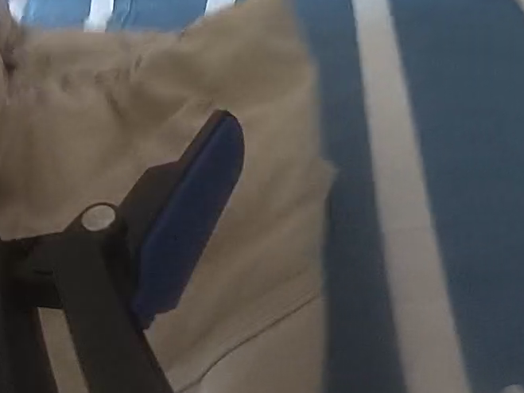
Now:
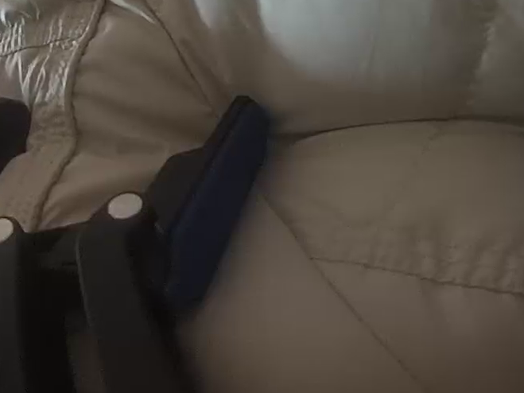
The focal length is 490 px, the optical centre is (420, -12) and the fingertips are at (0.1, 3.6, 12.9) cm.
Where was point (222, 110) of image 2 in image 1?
[199, 124]
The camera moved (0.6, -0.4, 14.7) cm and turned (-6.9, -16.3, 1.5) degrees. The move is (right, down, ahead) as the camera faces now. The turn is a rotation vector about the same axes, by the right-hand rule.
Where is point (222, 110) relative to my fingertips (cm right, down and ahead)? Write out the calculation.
Same point in image 1: (199, 124)
Lens distortion: too large to triangulate
Depth ≈ 11.5 cm
Right of the camera ≈ -5.1 cm
Down from the camera ≈ 3.1 cm
From the fingertips = (right, down, depth) - fingertips = (-5.1, 3.1, 11.5) - (0.1, 3.6, 12.9) = (-5.2, -0.5, -1.4) cm
Would closing now pinch that exact spot? no
